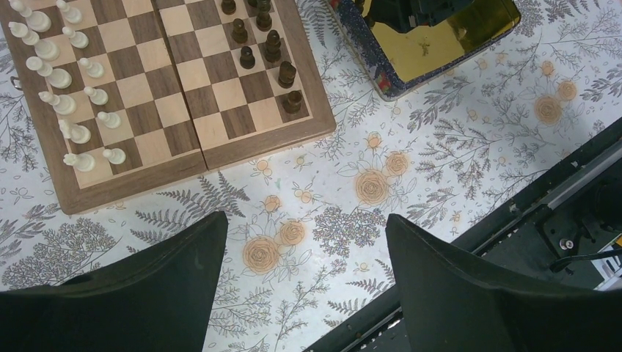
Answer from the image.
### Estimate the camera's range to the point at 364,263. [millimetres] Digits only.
360

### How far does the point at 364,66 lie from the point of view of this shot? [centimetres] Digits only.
37.4

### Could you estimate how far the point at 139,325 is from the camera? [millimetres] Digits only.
71

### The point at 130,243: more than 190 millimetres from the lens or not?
Yes

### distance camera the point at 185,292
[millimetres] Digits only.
98

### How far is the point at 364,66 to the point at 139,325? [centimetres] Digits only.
36.1

